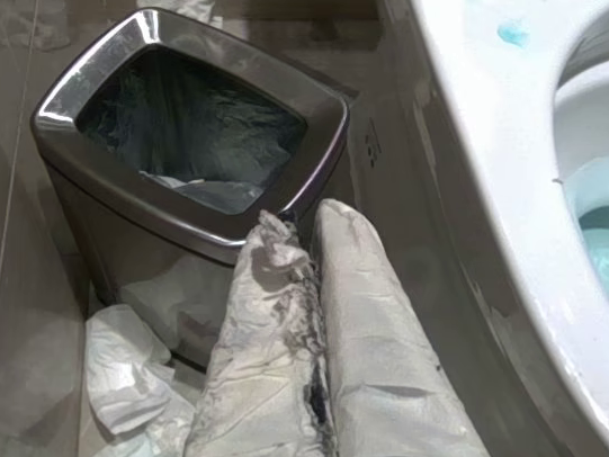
Looking through the camera, the surface at <109, 367> is about 31.5 inches away.
Seen from the camera, the surface at <573, 436> lies at a depth of 15.1 inches.
Of the two, the surface at <603, 343> and the surface at <351, 50>, the farther is the surface at <351, 50>.
From the camera, the surface at <109, 365> is more distant than the surface at <172, 204> by 9.0 inches.
